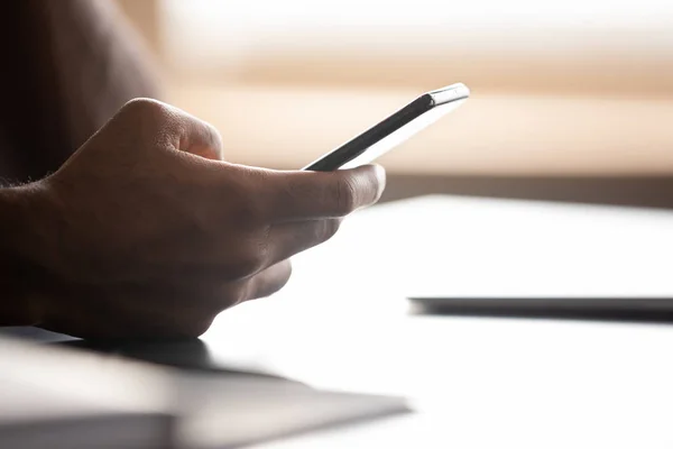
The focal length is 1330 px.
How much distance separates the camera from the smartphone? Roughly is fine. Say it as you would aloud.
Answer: Sixty-one centimetres
